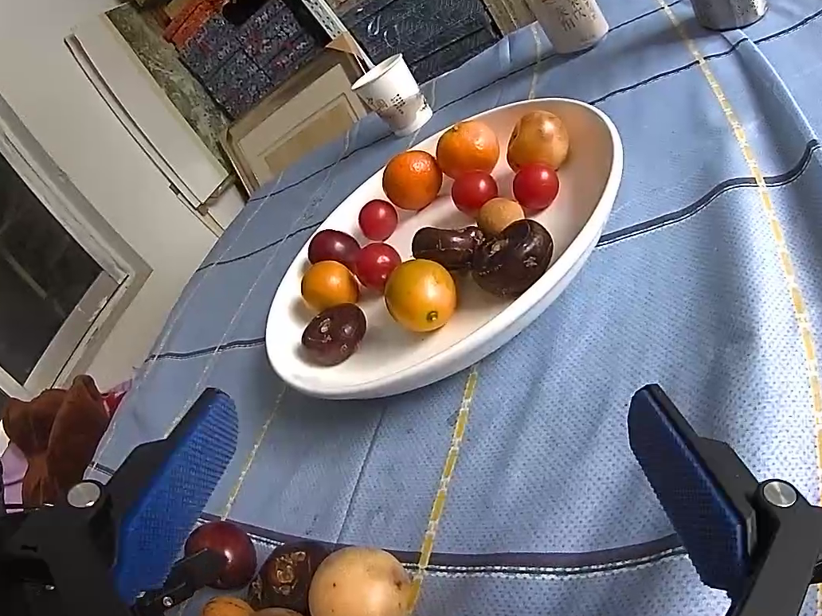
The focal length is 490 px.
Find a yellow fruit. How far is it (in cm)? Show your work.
Position in the image: (420, 294)
Endpoints: (420, 259), (420, 332)
Size in pixels = 332 - 259 = 73 px
Actual size ≈ 3.7 cm
Depth = focal length × actual size / size in pixels = 490 × 3.7 / 73 = 24.8 cm
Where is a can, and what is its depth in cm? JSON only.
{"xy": [566, 10], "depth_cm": 42.7}
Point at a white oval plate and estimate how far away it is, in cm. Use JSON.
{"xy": [381, 359], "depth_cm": 26.9}
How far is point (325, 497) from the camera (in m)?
0.226
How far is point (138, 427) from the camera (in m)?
0.421
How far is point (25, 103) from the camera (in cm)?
108.1
